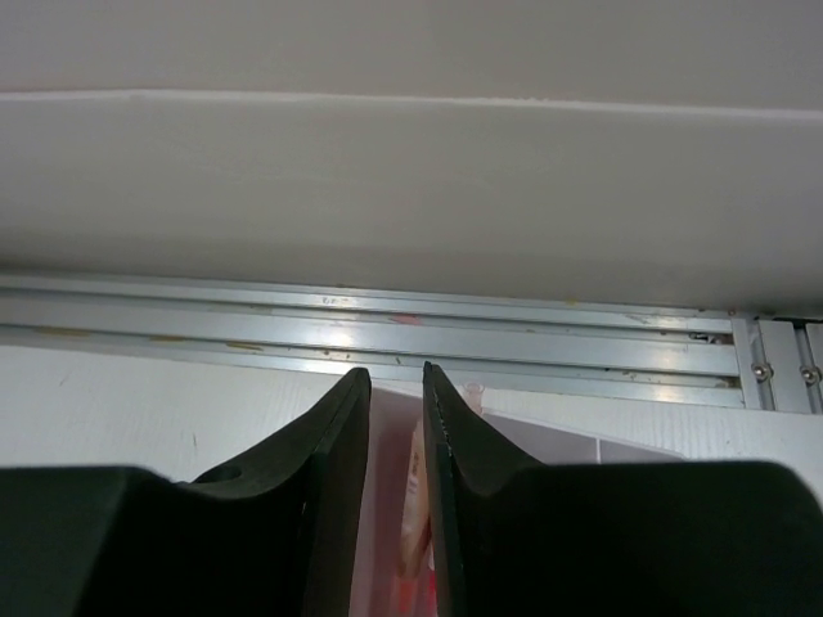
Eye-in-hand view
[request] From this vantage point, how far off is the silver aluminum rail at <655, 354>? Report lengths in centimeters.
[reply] 33.6cm.
